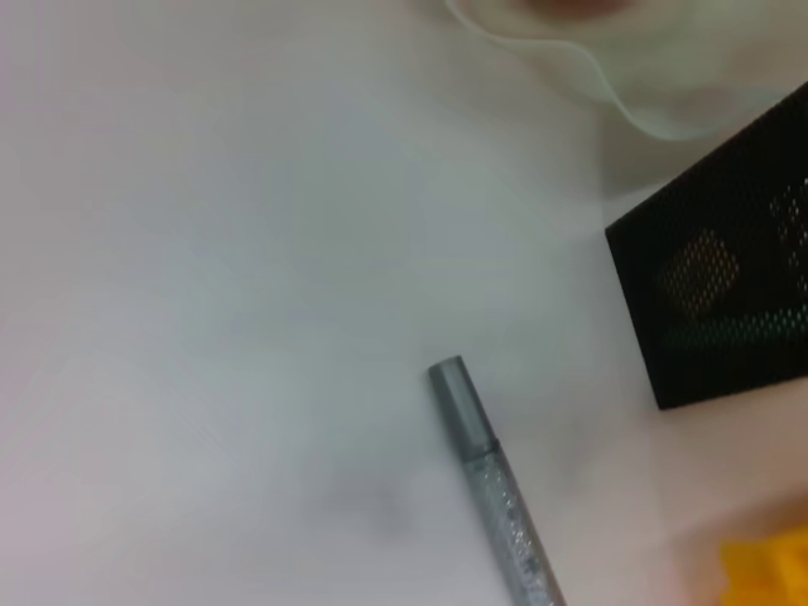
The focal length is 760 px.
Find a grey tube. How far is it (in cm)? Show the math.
Position in the image: (487, 474)
Opposite edges: (471, 496), (514, 478)
Size in pixels = √((514 - 471)² + (496 - 478)²) = 47 px
Actual size ≈ 1.5 cm
Distance from the camera = focal length × actual size / size in pixels = 760 × 1.5 / 47 = 24.3 cm
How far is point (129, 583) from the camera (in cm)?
22.2
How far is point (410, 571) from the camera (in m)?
0.242
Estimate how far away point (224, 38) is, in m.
0.273
